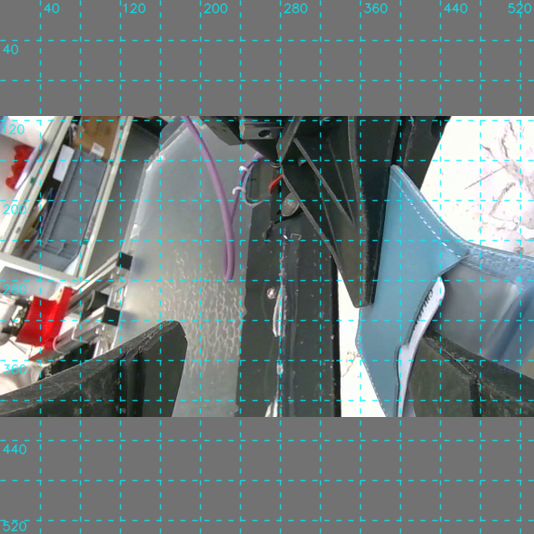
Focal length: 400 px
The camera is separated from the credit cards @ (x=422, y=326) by 128mm.
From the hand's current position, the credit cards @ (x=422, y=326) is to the right.
